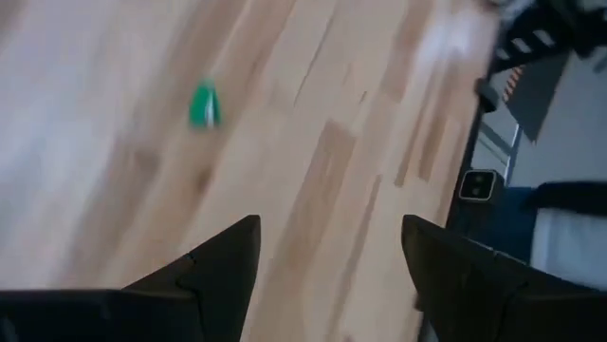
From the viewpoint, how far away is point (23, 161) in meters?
0.220

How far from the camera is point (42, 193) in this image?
22.4cm

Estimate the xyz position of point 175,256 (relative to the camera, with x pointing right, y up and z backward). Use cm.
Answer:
(-11.2, -7.1, -26.5)

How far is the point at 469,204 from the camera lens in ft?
1.405

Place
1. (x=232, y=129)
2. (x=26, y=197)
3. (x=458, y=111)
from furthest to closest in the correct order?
(x=458, y=111) → (x=232, y=129) → (x=26, y=197)

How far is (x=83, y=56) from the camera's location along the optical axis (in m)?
0.239

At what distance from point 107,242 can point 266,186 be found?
0.141 m

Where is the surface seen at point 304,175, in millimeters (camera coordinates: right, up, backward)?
(-1, -1, -329)

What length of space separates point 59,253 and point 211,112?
15.7 centimetres

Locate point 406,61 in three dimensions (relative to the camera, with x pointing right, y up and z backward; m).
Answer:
(0.134, 0.150, -0.407)

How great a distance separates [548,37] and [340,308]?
69.7 cm

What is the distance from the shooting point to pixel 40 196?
22.3 centimetres

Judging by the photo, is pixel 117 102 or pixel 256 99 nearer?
pixel 117 102

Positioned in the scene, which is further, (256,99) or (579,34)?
(579,34)

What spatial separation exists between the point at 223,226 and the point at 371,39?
11.15 inches

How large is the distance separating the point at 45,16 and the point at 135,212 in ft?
0.528

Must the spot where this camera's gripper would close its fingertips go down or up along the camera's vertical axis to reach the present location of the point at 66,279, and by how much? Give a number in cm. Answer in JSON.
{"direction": "down", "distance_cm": 6.1}

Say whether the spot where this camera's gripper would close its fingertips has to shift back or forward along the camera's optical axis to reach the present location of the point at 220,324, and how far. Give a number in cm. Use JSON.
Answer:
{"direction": "back", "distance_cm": 4.0}

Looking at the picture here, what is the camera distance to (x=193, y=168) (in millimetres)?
275

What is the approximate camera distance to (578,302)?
0.151 feet

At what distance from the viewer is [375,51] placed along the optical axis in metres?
0.382

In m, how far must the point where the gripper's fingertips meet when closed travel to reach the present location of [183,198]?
0.199

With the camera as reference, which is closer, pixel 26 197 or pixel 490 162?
pixel 26 197

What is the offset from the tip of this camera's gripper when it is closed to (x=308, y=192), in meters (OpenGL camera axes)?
(-0.007, -0.001, -0.220)

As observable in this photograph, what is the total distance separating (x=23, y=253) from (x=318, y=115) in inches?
10.86

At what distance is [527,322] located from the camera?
0.179 ft

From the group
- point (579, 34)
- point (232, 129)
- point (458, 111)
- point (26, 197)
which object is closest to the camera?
point (26, 197)
